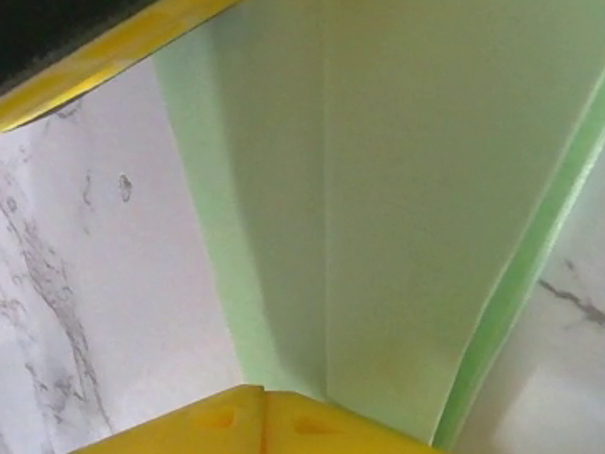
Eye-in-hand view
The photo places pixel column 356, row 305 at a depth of 8.8 cm.
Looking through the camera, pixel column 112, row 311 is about 13.6 cm away.
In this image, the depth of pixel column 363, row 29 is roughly 7.9 cm.
